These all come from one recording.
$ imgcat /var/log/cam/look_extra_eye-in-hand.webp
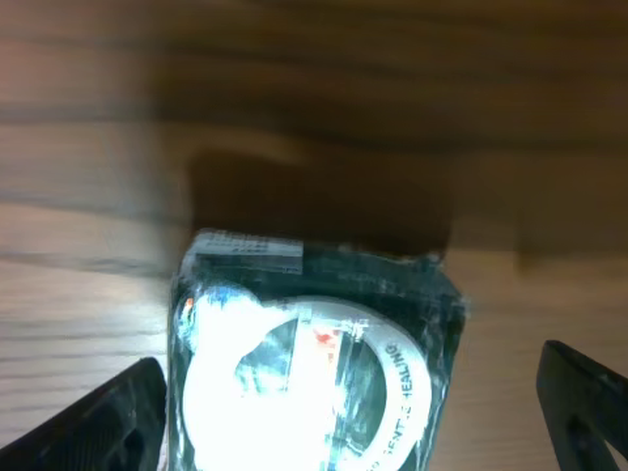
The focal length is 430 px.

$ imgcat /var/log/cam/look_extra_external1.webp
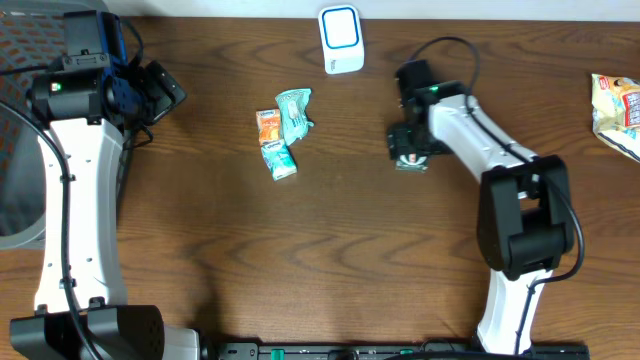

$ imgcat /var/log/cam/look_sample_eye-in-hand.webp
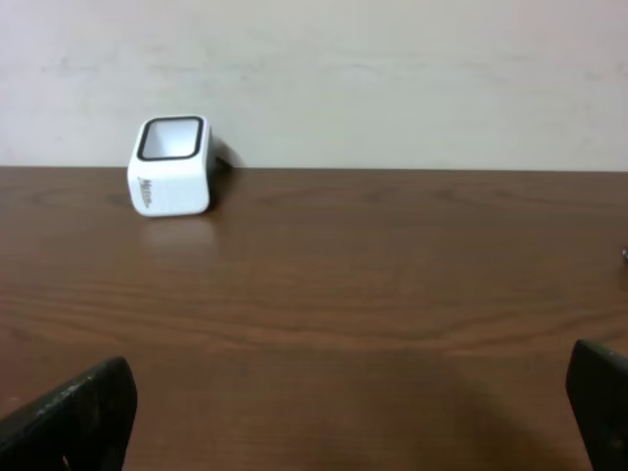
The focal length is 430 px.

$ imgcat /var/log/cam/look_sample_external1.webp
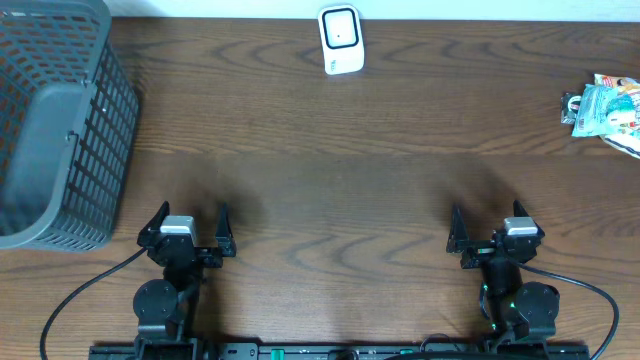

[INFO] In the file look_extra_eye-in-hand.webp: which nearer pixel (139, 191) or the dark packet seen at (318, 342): the dark packet seen at (318, 342)
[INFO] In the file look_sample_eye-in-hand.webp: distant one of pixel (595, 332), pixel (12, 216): pixel (12, 216)
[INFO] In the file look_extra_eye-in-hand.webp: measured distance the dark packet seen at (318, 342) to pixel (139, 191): 6 centimetres
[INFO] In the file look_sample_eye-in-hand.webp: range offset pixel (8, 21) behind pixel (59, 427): 48 centimetres
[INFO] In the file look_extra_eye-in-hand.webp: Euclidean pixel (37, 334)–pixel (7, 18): 7 centimetres
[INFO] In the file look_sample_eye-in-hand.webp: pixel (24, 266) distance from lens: 45 centimetres
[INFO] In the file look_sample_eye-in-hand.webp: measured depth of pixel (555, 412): 26 centimetres
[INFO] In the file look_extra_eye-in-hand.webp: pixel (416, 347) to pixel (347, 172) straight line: 5 centimetres
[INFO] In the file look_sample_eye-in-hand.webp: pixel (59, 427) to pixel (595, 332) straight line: 37 centimetres
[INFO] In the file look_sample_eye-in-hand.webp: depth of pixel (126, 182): 61 centimetres
